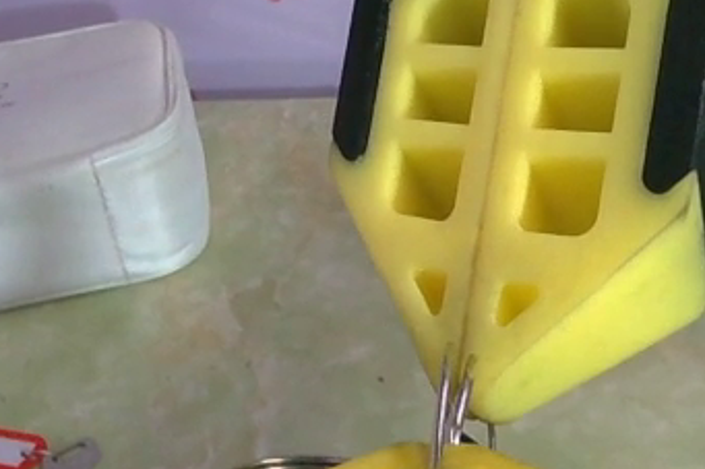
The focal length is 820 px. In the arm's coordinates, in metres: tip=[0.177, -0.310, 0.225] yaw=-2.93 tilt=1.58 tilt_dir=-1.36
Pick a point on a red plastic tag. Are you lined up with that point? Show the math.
Red plastic tag: at (3, 453)
Where the gripper would land, going straight down: below the image
Error right in the image ≈ -0.223 m
Error up in the image ≈ 0.196 m
Image right, in the arm's axes = (cos(yaw), sin(yaw)) = (cos(-2.93), sin(-2.93)) = (-0.978, -0.210)
Image up, in the arm's axes = (-sin(yaw), cos(yaw)) = (0.210, -0.978)
Move = error right * image right + error up * image up = -0.223 * (-0.978, -0.210) + 0.196 * (0.210, -0.978) = (0.259, -0.145) m
Target = tip + move = (0.177, -0.310) + (0.259, -0.145) = (0.436, -0.455) m
Distance to move = sqrt(0.259^2 + (-0.145)^2) = 0.297 m
Lined up (within 0.02 m)? 0.297 >= 0.02, so no
